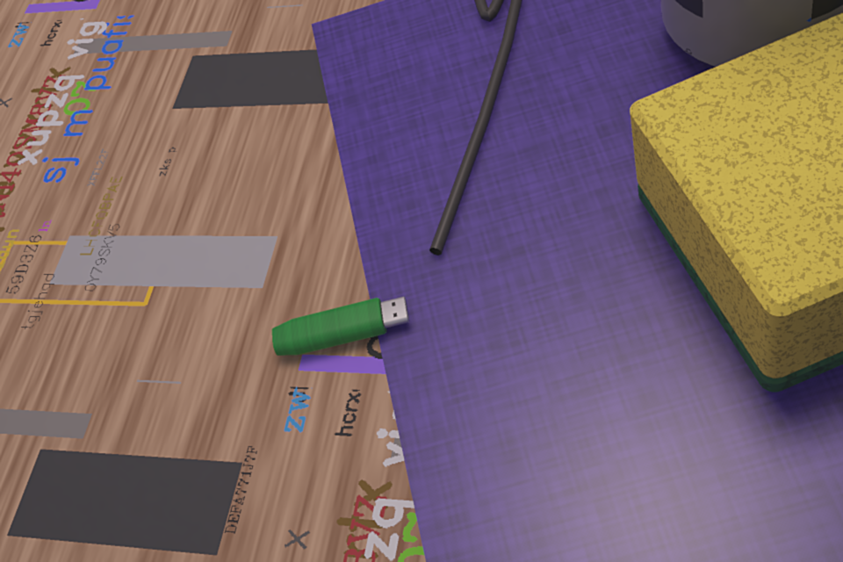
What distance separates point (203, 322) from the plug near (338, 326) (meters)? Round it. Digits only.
0.05
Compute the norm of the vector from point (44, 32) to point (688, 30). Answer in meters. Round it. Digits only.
0.24
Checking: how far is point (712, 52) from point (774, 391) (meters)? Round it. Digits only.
0.11
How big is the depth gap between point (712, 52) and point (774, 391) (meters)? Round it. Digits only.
0.05
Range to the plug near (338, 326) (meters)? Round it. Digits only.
0.29
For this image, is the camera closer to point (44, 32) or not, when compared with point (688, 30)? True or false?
False
